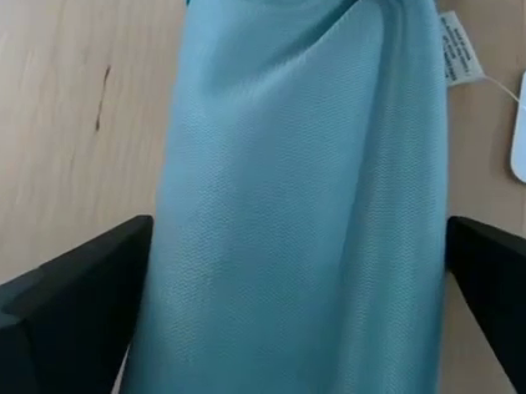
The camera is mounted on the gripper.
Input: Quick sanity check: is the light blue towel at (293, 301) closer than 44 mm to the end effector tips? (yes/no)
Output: Yes
